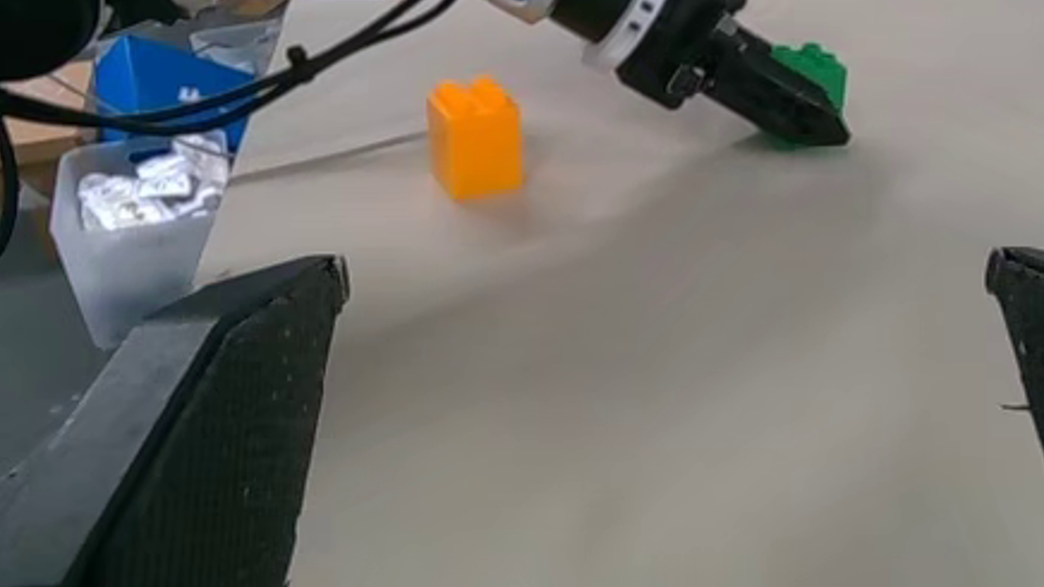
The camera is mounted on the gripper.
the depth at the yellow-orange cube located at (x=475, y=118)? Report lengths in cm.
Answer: 36.8 cm
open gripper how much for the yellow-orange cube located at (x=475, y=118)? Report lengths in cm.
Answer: 3.5 cm
